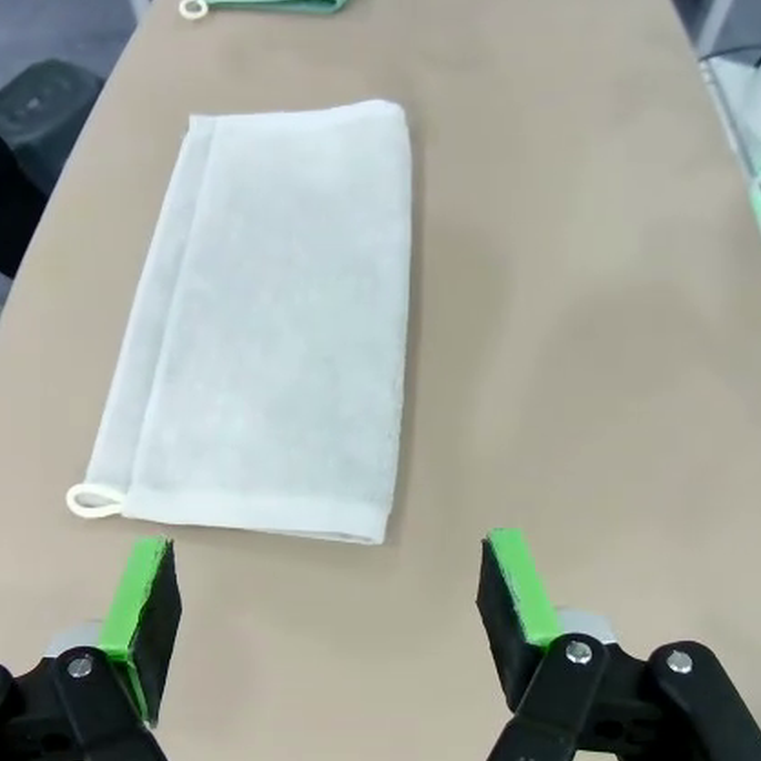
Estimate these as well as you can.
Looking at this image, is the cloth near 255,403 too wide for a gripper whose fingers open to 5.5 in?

Yes

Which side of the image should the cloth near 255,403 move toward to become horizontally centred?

Right

